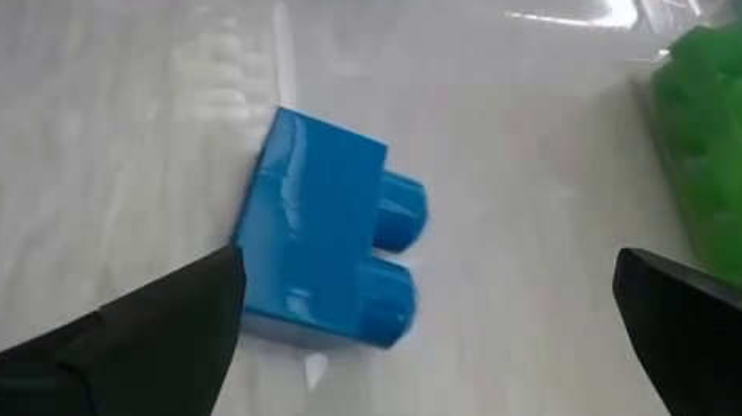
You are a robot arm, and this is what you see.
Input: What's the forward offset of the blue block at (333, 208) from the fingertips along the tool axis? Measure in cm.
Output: Approximately 4.5 centimetres
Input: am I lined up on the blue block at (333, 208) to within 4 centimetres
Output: Yes
